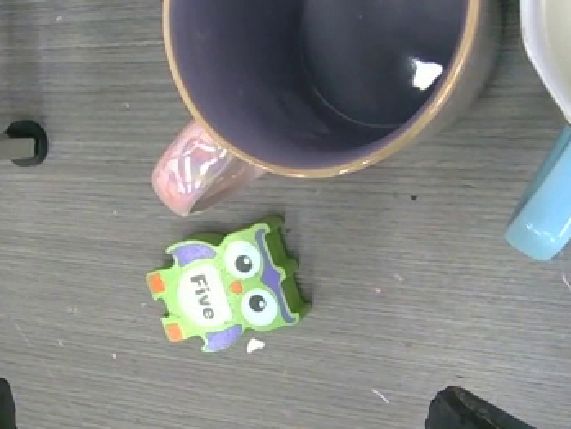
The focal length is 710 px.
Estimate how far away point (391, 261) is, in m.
0.312
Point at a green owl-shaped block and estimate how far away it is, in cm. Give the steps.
Location: (229, 293)
Endpoints: (166, 307), (294, 262)
Size in the image = √((294 − 166)² + (307 − 262)²) = 136 px
Physical size ≈ 6.5 cm
Distance from the camera = focal length × physical size / size in the image = 710 × 6.5 / 136 = 33.9 cm
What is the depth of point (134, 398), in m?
0.388
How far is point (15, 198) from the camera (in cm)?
38.1
